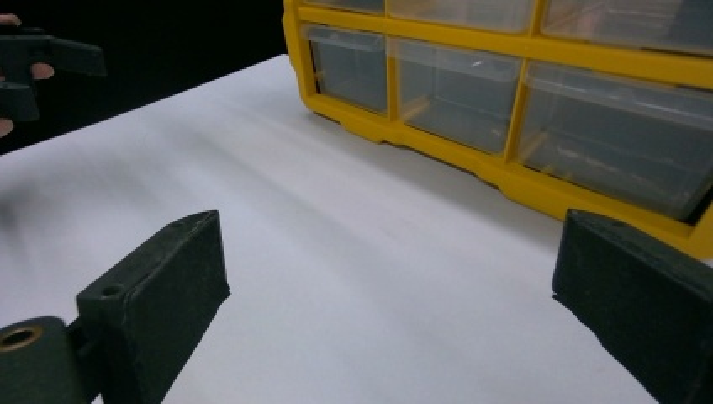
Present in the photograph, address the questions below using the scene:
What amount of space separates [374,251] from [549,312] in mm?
115

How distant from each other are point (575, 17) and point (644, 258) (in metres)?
0.194

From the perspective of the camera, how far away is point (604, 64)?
20.2cm

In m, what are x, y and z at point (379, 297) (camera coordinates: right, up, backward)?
(0.015, -0.060, -0.231)

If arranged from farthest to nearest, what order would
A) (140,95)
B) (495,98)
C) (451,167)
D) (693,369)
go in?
(140,95) > (451,167) > (495,98) > (693,369)

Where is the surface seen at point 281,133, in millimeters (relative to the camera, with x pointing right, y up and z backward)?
(-84, 77, -415)

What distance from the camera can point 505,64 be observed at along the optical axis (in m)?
0.244

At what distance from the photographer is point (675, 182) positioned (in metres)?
0.213

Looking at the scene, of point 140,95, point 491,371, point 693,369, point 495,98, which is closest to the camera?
point 693,369

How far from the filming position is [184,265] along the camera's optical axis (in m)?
0.075

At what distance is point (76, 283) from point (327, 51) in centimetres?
30.3

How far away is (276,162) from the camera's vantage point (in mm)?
369

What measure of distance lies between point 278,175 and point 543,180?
0.749 ft

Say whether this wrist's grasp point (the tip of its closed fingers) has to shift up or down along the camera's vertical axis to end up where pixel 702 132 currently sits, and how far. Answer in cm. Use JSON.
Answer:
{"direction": "up", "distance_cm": 4.3}

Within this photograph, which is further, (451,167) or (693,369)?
(451,167)

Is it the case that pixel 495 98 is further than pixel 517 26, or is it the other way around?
pixel 495 98

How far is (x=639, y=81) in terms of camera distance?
7.71 inches

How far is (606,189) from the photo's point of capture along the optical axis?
0.243 meters

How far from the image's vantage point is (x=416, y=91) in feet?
1.070

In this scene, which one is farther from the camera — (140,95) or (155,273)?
(140,95)

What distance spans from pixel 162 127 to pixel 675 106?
1.634 ft

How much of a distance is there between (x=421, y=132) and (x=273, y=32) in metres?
1.443

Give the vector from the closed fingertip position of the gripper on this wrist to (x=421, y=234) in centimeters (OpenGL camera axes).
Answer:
(3.9, -1.8, -15.8)

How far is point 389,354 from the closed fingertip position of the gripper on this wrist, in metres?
0.118

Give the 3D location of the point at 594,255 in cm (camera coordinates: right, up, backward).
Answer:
(5.4, -1.2, -8.2)

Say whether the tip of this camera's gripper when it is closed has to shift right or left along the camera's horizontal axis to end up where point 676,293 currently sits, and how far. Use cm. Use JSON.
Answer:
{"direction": "right", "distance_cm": 4.8}

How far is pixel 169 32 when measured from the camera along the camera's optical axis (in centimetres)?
127.7
